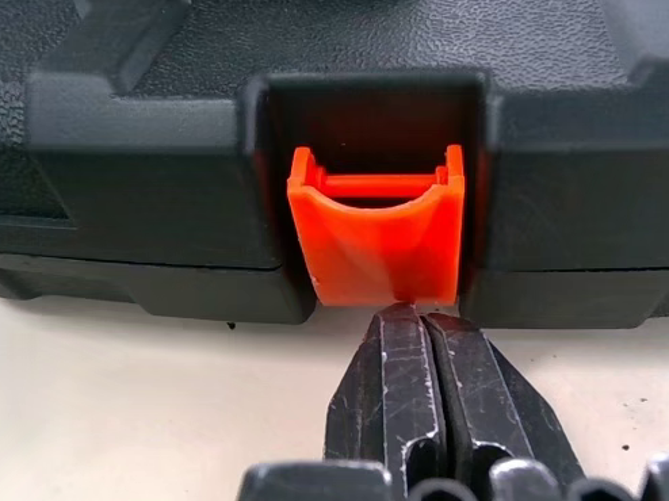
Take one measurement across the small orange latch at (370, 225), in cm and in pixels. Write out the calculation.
True size ~ 2.5 cm
Edges: (297, 226), (461, 224)
Size in pixels = sqrt((461 - 297)**2 + (226 - 224)**2) = 164 px
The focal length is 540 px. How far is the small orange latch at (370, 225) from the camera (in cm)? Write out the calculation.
Depth = focal length * true size / size in pixels = 540 * 2.5 / 164 = 8.2 cm
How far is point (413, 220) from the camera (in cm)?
7.7
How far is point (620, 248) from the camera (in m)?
0.085
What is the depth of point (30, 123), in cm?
8.0
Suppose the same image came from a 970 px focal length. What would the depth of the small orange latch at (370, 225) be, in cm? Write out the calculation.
Depth = focal length * true size / size in pixels = 970 * 2.5 / 164 = 14.8 cm
